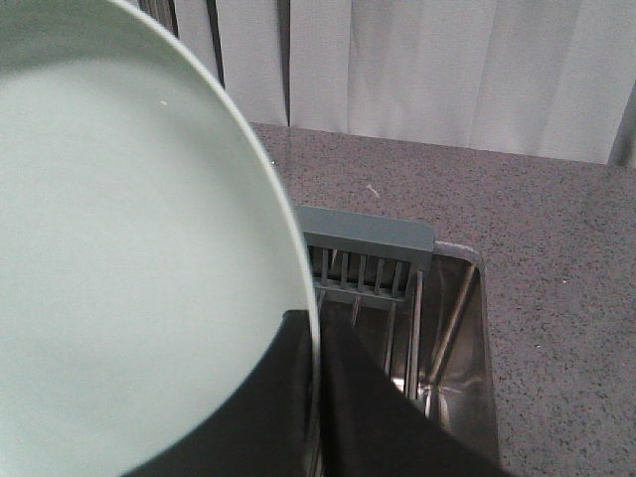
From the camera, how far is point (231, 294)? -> I'd say 5.4 in.
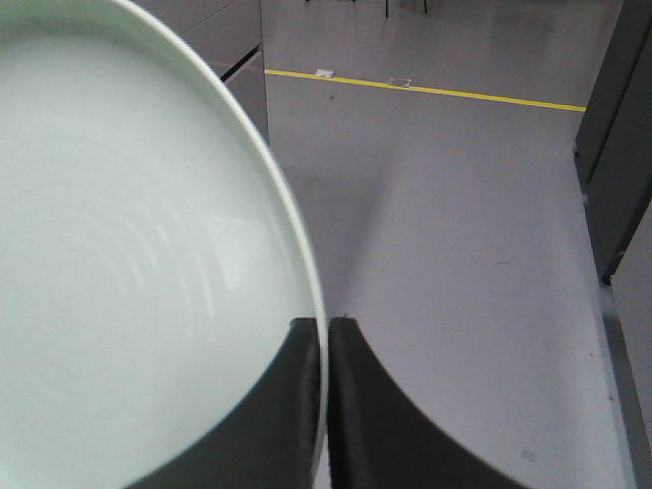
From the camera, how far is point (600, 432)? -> I'd say 47.3 in.
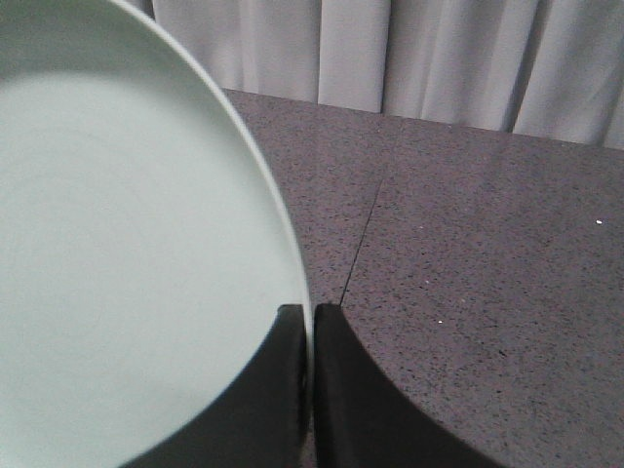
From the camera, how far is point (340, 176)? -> I'd say 21.0 in.
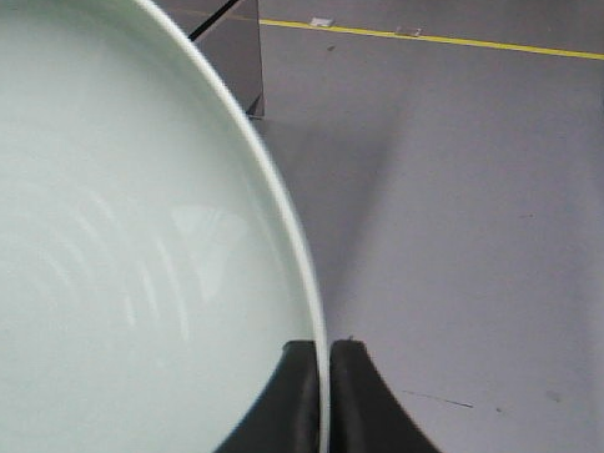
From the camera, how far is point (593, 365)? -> I'd say 54.9 in.
